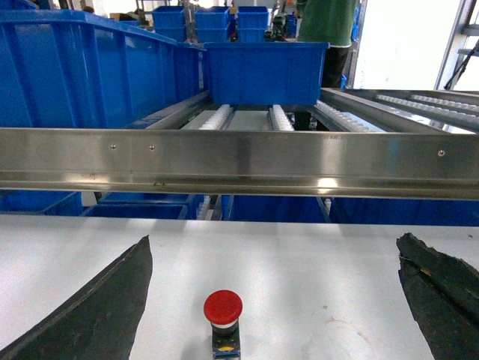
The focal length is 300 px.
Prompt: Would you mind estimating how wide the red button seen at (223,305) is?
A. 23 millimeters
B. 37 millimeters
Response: B.

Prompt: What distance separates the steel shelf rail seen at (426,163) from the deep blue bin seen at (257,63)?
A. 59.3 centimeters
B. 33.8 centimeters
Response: A.

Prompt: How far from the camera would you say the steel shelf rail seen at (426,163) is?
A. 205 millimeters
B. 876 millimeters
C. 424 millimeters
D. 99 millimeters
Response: C.

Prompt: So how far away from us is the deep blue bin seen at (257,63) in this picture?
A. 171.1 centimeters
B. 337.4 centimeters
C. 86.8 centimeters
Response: C.

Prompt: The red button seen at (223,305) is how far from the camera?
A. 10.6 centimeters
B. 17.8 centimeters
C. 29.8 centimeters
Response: C.

